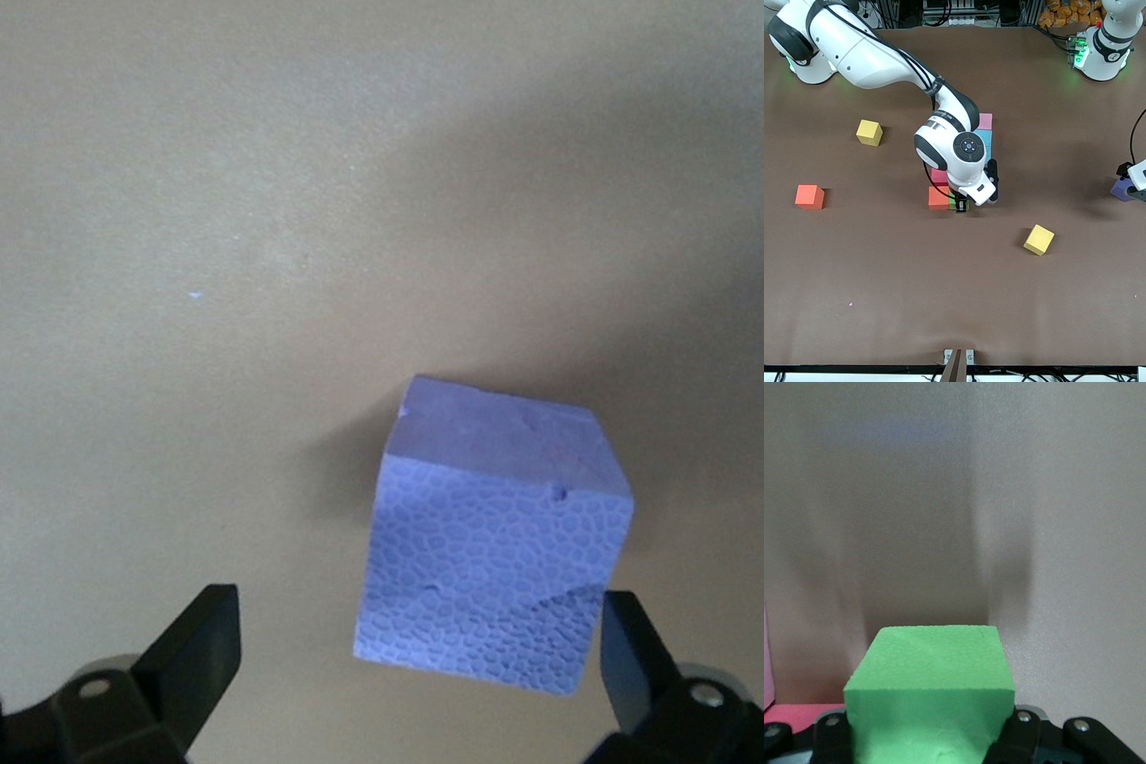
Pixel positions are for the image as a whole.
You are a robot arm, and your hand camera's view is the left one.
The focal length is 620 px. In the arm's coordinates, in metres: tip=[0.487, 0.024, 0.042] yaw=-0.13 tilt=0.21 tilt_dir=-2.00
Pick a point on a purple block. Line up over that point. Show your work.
Purple block: at (495, 532)
Where the gripper would land: (421, 622)
Error right in the image ≈ 0.020 m
Error up in the image ≈ 0.035 m
Image right, in the arm's axes = (cos(yaw), sin(yaw)) = (cos(-0.13), sin(-0.13)) = (0.992, -0.130)
Image up, in the arm's axes = (-sin(yaw), cos(yaw)) = (0.130, 0.992)
Move = error right × image right + error up × image up = 0.020 × (0.992, -0.130) + 0.035 × (0.130, 0.992) = (0.024, 0.032) m
Target = tip + move = (0.487, 0.024) + (0.024, 0.032) = (0.511, 0.056) m
Distance to move = √(0.024² + 0.032²) = 0.040 m
Lined up to begin with (within 0.02 m)? 0.040 ≥ 0.02, so no
